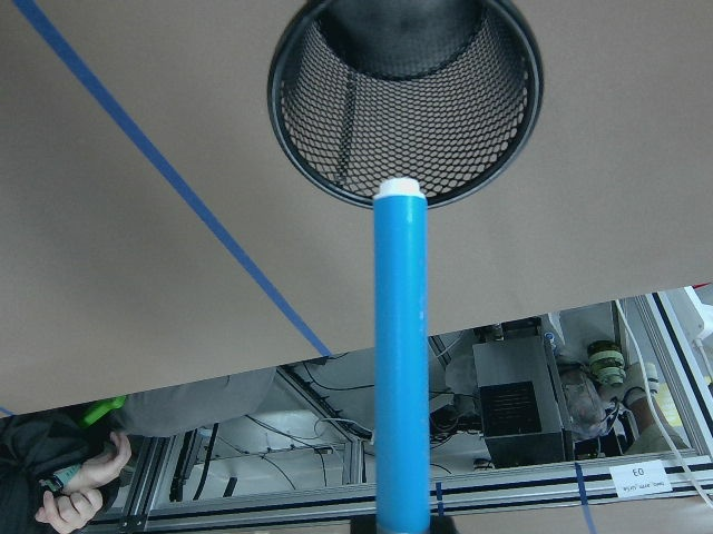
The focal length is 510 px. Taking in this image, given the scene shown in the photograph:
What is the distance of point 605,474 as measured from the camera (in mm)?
861

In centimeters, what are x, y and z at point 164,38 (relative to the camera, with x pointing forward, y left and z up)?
(25.4, 9.5, 11.3)

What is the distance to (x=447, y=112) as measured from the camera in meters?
0.234

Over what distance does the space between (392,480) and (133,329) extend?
1.247 ft

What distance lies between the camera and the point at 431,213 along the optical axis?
1.100 ft

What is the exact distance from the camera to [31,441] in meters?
0.952

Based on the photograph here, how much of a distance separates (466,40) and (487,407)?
1.353 meters

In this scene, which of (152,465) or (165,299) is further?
(152,465)

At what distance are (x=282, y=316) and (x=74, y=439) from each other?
0.826 m

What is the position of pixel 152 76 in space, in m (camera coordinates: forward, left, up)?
(0.270, 0.108, 0.100)

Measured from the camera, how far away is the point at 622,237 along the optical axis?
13.47 inches

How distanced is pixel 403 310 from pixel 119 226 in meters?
0.288

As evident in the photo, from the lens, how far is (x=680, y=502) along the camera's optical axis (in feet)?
2.629

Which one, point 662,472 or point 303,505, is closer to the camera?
point 662,472

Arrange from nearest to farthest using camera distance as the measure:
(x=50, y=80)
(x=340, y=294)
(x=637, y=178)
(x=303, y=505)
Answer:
(x=50, y=80) < (x=637, y=178) < (x=340, y=294) < (x=303, y=505)

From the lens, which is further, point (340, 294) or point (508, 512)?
point (508, 512)

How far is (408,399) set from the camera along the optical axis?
133 millimetres

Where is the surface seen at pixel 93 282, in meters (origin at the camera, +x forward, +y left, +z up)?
(0.405, 0.208, -0.013)

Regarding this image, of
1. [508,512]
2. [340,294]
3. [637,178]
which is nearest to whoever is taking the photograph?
[637,178]

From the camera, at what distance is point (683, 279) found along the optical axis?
370mm

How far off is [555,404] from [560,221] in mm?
1211

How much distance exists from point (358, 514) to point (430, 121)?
94.6 cm

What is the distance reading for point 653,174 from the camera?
0.302 m
